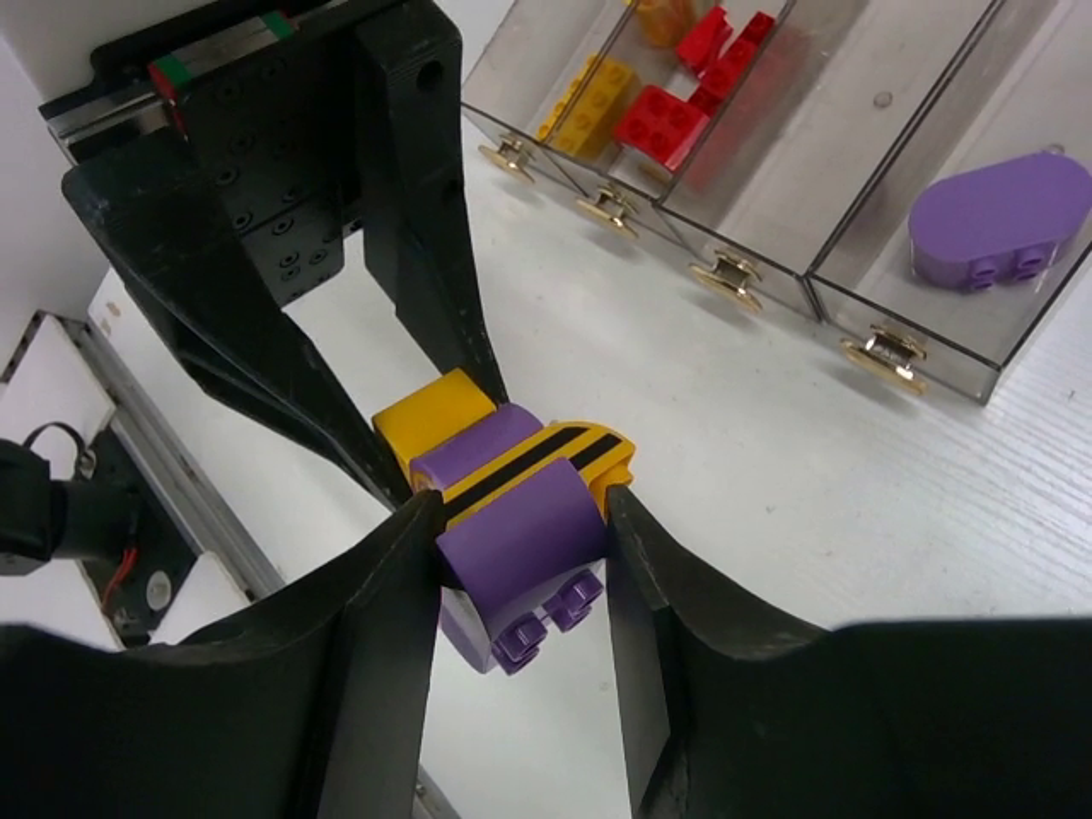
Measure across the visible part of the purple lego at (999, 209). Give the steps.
True size ≈ 4.8 cm
Endpoints: (990, 166), (1014, 279)
Size in the image = sqrt((1014 - 990)^2 + (279 - 166)^2) = 116 px
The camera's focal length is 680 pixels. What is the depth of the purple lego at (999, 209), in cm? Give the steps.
Depth = focal length * true size / size in the image = 680 * 4.8 / 116 = 28.1 cm
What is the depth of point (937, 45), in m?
0.324
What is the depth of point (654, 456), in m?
0.356
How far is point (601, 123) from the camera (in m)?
0.391
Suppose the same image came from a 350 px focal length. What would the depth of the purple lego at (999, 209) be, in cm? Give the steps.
Depth = focal length * true size / size in the image = 350 * 4.8 / 116 = 14.5 cm
